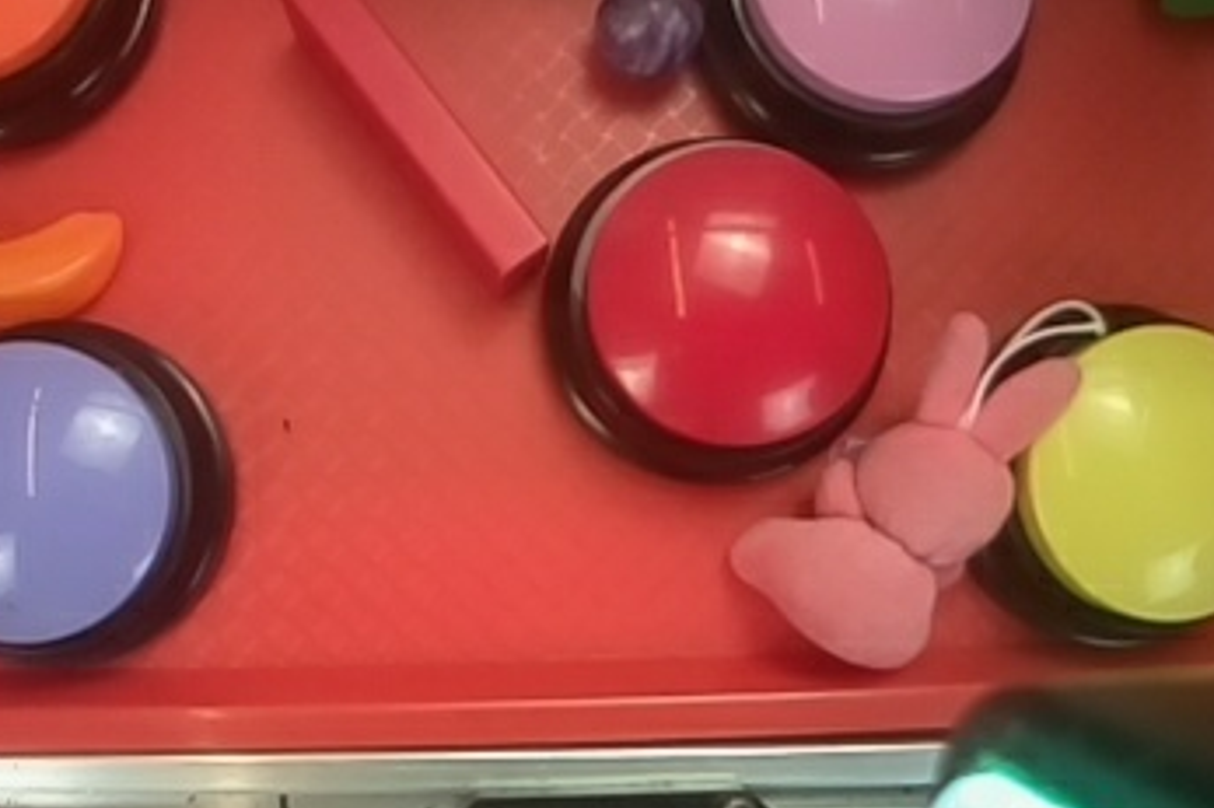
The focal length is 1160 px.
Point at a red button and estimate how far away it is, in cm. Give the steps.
Position in the image: (718, 302)
Opposite edges: (547, 311), (890, 311)
Apparent span = 890 - 547 = 343 px
Real span: about 8.1 cm
Depth = focal length * real span / apparent span = 1160 * 8.1 / 343 = 27.4 cm
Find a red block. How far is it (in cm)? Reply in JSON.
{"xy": [414, 120], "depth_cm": 28.0}
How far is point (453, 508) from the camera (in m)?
0.295
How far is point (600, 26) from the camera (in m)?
0.284
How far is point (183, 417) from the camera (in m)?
0.278
